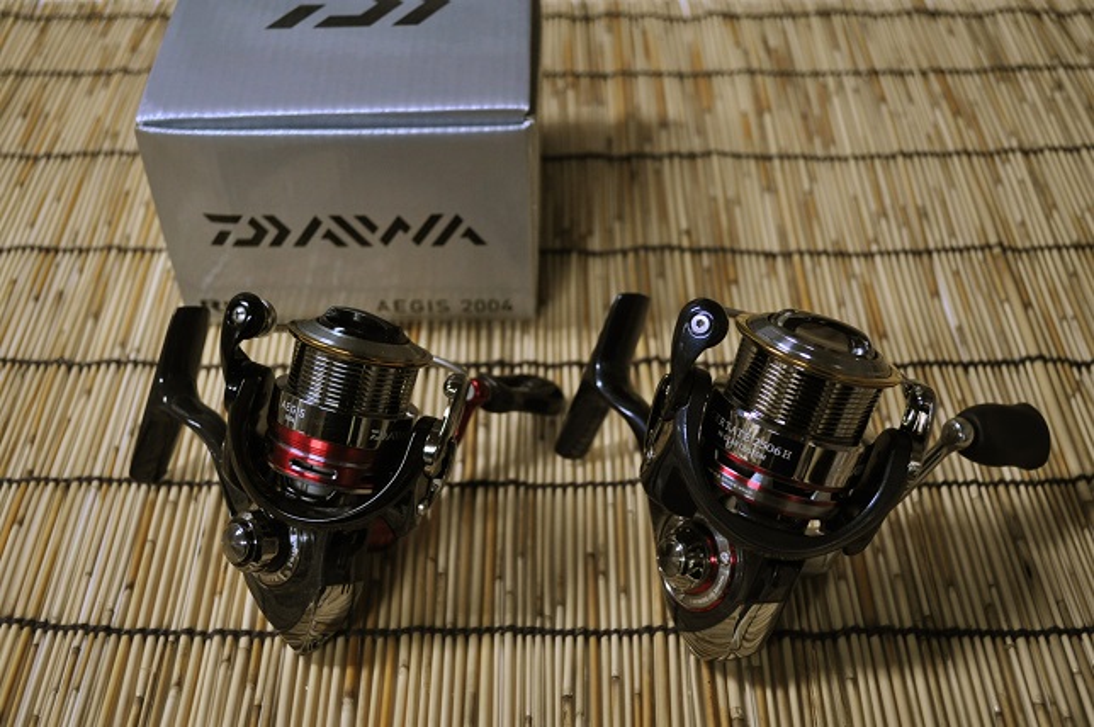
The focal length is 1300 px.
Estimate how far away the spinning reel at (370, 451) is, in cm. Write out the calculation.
Endpoints: (282, 640), (548, 380)
Actual size ≈ 11.7 cm
Apparent size = √((548 − 282)² + (640 − 380)²) = 372 px
Depth = focal length × actual size / apparent size = 1300 × 11.7 / 372 = 40.9 cm
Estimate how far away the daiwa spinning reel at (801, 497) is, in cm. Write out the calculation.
Endpoints: (682, 636), (1038, 409)
Actual size ≈ 13.1 cm
Apparent size = √((1038 − 682)² + (636 − 409)²) = 422 px
Depth = focal length × actual size / apparent size = 1300 × 13.1 / 422 = 40.4 cm
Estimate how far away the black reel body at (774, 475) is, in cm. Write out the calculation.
Endpoints: (688, 648), (1045, 418)
Actual size ≈ 13.2 cm
Apparent size = √((1045 − 688)² + (648 − 418)²) = 425 px
Depth = focal length × actual size / apparent size = 1300 × 13.2 / 425 = 40.4 cm
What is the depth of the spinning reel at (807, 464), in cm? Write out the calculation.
Endpoints: (681, 638), (1034, 408)
Actual size ≈ 13.1 cm
Apparent size = √((1034 − 681)² + (638 − 408)²) = 421 px
Depth = focal length × actual size / apparent size = 1300 × 13.1 / 421 = 40.5 cm
